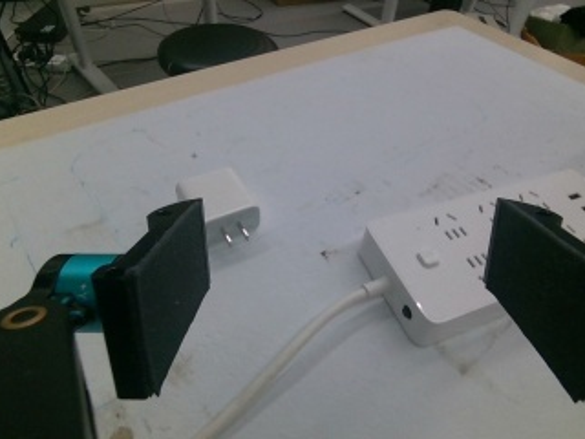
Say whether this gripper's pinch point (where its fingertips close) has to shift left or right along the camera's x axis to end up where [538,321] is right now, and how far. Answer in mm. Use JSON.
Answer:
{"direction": "right", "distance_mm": 38}

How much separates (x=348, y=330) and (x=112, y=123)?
29.7 cm

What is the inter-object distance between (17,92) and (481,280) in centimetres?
159.6

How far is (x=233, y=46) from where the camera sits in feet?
3.328

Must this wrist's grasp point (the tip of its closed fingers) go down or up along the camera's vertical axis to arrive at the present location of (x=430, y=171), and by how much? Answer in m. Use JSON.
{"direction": "up", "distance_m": 0.048}

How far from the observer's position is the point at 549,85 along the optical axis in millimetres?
515

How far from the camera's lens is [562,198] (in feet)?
1.014

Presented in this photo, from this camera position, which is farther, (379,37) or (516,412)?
(379,37)

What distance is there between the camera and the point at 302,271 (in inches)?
11.06

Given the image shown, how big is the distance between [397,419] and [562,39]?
2.387 metres

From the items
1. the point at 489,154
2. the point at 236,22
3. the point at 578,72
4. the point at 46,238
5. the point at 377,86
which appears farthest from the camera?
the point at 236,22

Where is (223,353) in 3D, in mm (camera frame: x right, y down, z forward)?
(-40, 80, 237)

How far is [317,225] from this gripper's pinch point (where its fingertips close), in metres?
0.201

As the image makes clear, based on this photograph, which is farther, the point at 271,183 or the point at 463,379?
the point at 271,183

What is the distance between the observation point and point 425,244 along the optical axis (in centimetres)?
26.6

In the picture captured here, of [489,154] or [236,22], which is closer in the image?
[489,154]

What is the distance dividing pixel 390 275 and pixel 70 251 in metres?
0.219

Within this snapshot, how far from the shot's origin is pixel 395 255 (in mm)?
257

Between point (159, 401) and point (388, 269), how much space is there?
154 millimetres

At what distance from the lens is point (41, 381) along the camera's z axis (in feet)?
0.169

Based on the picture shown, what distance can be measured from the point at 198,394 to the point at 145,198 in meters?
0.165

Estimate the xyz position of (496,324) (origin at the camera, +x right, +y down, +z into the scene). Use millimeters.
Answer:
(138, 71, 260)

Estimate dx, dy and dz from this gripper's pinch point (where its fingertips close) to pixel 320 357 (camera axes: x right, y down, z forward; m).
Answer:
(0.002, 0.081, 0.128)

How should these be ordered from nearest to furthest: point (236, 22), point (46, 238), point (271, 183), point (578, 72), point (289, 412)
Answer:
point (289, 412), point (46, 238), point (271, 183), point (578, 72), point (236, 22)

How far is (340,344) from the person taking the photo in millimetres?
245

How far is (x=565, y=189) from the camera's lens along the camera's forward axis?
0.316m

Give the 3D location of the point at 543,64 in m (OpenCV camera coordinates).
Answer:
(0.372, -0.228, 0.563)
